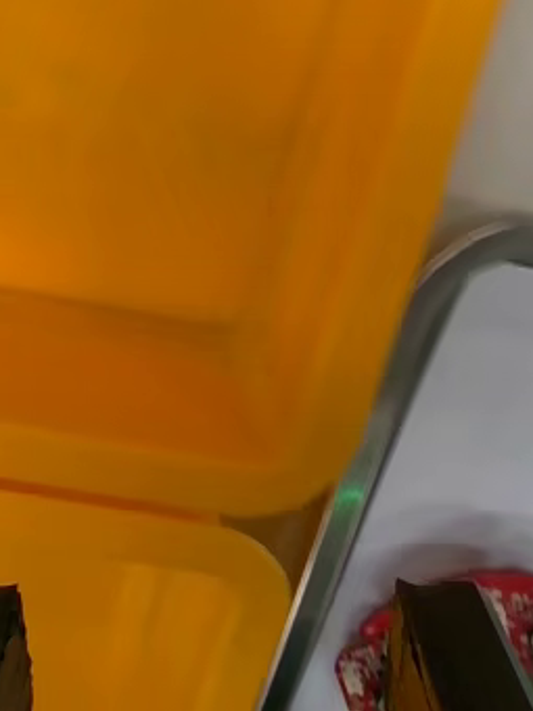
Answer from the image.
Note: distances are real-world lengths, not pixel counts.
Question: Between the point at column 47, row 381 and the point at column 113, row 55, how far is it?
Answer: About 3.6 in

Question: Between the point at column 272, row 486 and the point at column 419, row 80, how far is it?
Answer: About 4.1 in

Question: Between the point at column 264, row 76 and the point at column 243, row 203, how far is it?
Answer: About 1.5 in

